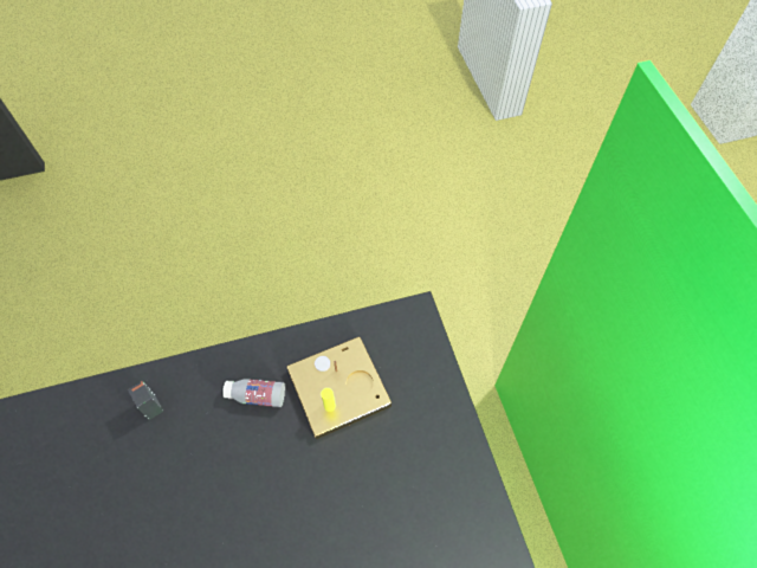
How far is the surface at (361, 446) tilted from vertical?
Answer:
90°
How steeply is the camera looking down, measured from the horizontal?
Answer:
60°
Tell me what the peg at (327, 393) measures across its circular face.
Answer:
2 cm
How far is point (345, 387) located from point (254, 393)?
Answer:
17 cm
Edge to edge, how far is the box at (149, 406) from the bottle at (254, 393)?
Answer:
12 cm
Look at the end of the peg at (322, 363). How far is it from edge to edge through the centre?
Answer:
3 cm
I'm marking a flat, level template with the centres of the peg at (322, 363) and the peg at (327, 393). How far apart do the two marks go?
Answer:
8 cm
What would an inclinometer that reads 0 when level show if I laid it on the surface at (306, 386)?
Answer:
0°
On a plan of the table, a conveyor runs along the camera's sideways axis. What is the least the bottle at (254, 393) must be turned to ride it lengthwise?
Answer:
6°
